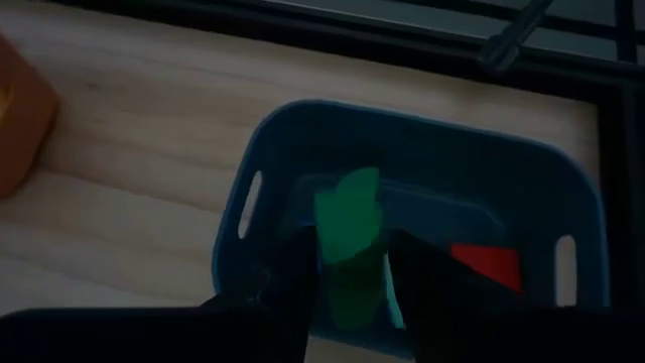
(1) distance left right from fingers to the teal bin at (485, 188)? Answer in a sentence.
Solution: Lining my fingers up with the teal bin takes a sideways move of 7.9 cm to the right.
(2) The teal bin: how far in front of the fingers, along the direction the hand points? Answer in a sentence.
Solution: Only counting the approach direction, the teal bin is forward of the fingertip plane by 7.6 cm.
